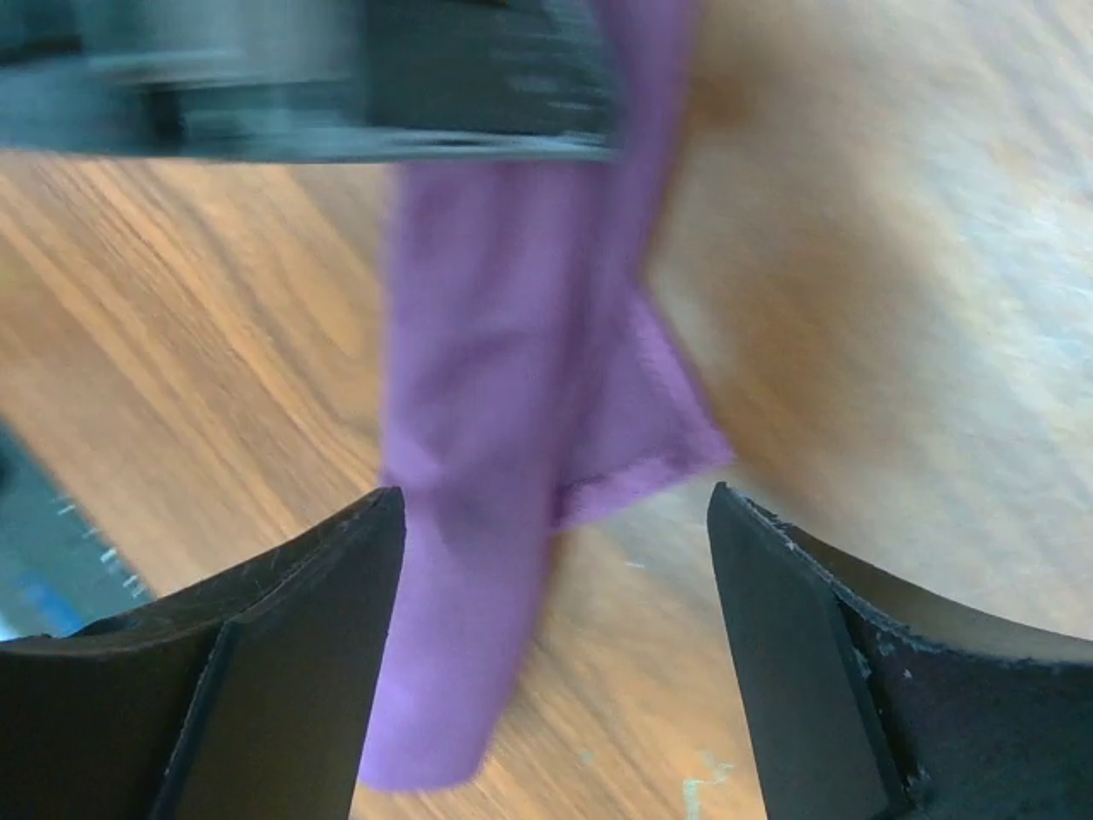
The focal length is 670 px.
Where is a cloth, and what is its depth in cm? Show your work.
Pixel: (543, 405)
Opposite edges: (388, 387), (700, 404)
Apparent size = √((700 − 388)² + (404 − 387)²) = 312 px
Real size ≈ 8.5 cm
Distance from the camera = focal length × real size ÷ apparent size = 670 × 8.5 ÷ 312 = 18.3 cm
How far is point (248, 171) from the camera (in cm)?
19.2
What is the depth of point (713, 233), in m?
0.152
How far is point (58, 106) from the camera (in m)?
0.068
